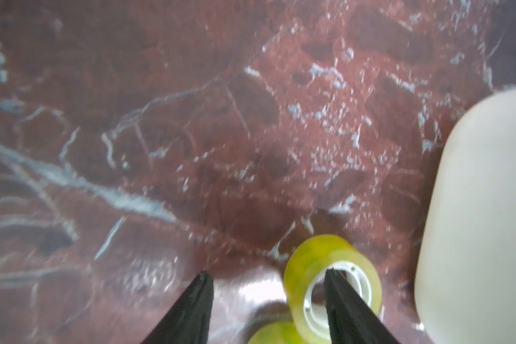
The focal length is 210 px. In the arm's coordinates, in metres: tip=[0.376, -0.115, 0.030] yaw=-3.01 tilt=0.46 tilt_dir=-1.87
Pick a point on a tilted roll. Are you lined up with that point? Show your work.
Tilted roll: pixel (318, 252)
Spot straight below the gripper: (263, 263)
Offset right in the image ~ 0.025 m
Offset up in the image ~ 0.008 m
Image right, in the arm's axes = (cos(yaw), sin(yaw)) = (cos(-3.01), sin(-3.01)) = (-0.991, -0.131)
Image up, in the arm's axes = (-sin(yaw), cos(yaw)) = (0.131, -0.991)
Move = offset right * image right + offset up * image up = 0.025 * (-0.991, -0.131) + 0.008 * (0.131, -0.991) = (-0.024, -0.011) m
Goal = tip + move = (0.376, -0.115) + (-0.024, -0.011) = (0.352, -0.126) m
Distance to move = sqrt((-0.024)**2 + (-0.011)**2) = 0.026 m
Lined up (within 0.02 m)? 0.026 >= 0.02, so no
